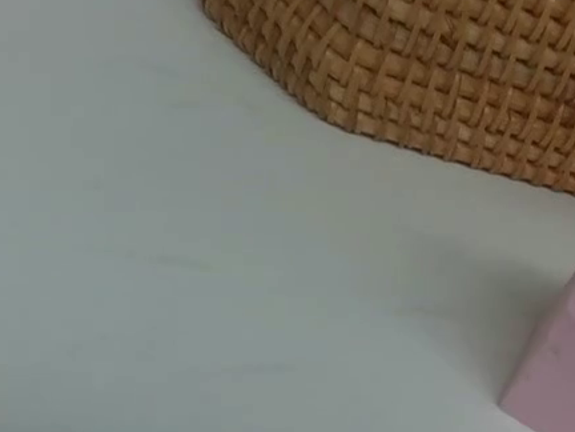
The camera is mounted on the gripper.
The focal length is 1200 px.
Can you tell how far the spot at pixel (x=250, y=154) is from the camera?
31 cm
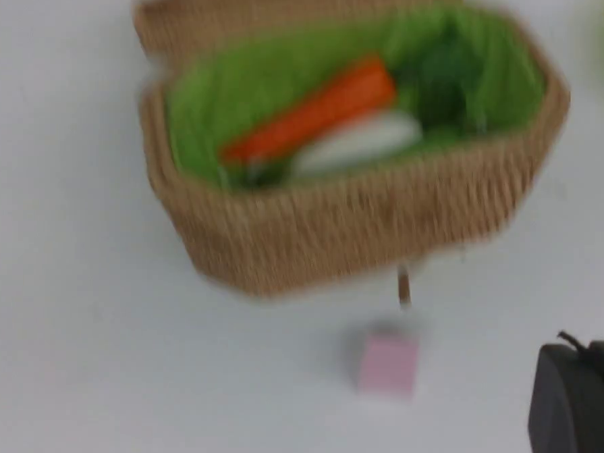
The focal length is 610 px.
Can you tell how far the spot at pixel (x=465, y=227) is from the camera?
41 cm
